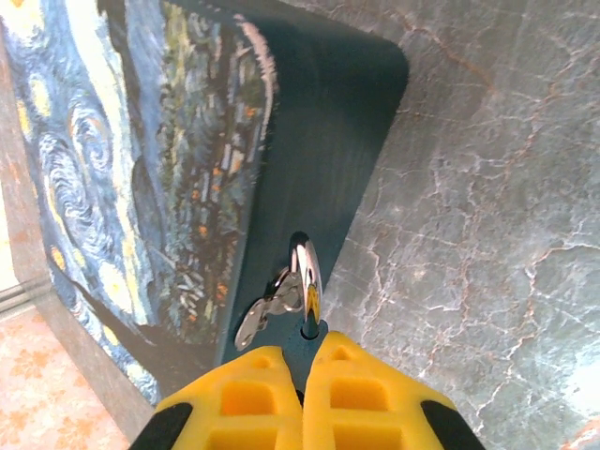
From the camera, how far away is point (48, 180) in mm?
154

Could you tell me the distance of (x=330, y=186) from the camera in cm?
11.5

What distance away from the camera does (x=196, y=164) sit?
0.091 m

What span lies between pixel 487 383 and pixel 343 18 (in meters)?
0.153

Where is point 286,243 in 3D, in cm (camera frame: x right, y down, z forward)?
(-0.5, 0.6, 10.8)

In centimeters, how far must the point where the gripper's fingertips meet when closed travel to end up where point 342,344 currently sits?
1.3

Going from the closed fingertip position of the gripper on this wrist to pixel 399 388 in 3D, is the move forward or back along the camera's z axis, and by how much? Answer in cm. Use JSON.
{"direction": "back", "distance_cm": 2.6}

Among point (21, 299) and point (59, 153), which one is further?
point (21, 299)

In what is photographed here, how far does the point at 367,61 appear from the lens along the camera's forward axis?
0.099 metres

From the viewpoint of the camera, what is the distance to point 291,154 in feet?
0.281

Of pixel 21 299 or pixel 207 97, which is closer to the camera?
pixel 207 97

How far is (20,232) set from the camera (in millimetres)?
495

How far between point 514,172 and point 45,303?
637 mm

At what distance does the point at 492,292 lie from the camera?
5.25 inches

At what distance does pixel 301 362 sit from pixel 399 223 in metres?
0.084

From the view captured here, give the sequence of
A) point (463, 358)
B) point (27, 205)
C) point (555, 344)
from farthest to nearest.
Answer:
point (27, 205) → point (463, 358) → point (555, 344)

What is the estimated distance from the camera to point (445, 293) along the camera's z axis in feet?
0.475

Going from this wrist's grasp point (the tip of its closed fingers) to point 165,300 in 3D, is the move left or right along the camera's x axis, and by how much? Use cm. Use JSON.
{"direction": "left", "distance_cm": 4.8}

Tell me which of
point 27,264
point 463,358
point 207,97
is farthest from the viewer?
point 27,264

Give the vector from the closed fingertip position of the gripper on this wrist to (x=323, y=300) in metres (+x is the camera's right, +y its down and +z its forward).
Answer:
(0.010, 0.005, 0.094)

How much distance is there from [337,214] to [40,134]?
0.120 metres

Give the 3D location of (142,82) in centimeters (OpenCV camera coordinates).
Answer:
(-4.1, -3.5, 9.3)

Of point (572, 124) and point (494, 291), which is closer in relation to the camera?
point (572, 124)

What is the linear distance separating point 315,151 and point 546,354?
112 mm

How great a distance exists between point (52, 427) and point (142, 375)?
0.571 meters

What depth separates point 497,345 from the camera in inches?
5.47

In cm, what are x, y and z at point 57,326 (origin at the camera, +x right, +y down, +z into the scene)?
(-36.9, 15.7, 54.3)
